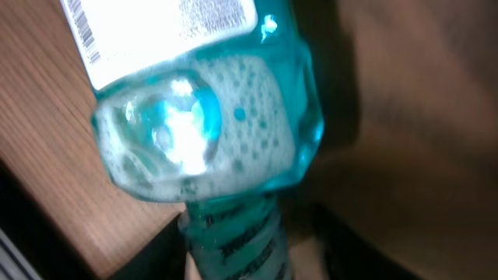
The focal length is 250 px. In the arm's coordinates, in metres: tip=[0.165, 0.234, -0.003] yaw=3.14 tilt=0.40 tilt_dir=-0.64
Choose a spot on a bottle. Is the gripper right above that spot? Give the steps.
Bottle: pixel (208, 120)
Where the gripper would land: (246, 231)
Gap right in the picture ~ 0.001 m
Gap up in the picture ~ 0.046 m
Picture right, in the arm's axes = (cos(yaw), sin(yaw)) = (cos(3.14), sin(3.14)) = (-1.000, 0.002)
Picture up, in the arm's axes = (-sin(yaw), cos(yaw)) = (-0.002, -1.000)
Move = gap right * picture right + gap up * picture up = 0.001 * (-1.000, 0.002) + 0.046 * (-0.002, -1.000) = (-0.001, -0.046) m
Goal = tip + move = (0.165, 0.234) + (-0.001, -0.046) = (0.164, 0.188) m
Length of the move = sqrt((-0.001)**2 + (-0.046)**2) = 0.046 m
Lined up (within 0.02 m)? 0.046 >= 0.02, so no
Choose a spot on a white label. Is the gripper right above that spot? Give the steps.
White label: pixel (134, 33)
Where the gripper would land: (246, 231)
Gap right in the picture ~ -0.020 m
Gap up in the picture ~ 0.066 m
Picture right, in the arm's axes = (cos(yaw), sin(yaw)) = (cos(3.14), sin(3.14)) = (-1.000, 0.002)
Picture up, in the arm's axes = (-sin(yaw), cos(yaw)) = (-0.002, -1.000)
Move = gap right * picture right + gap up * picture up = -0.020 * (-1.000, 0.002) + 0.066 * (-0.002, -1.000) = (0.020, -0.066) m
Goal = tip + move = (0.165, 0.234) + (0.020, -0.066) = (0.185, 0.168) m
Length of the move = sqrt(0.020**2 + (-0.066)**2) = 0.069 m
Lined up (within 0.02 m)? 0.069 >= 0.02, so no
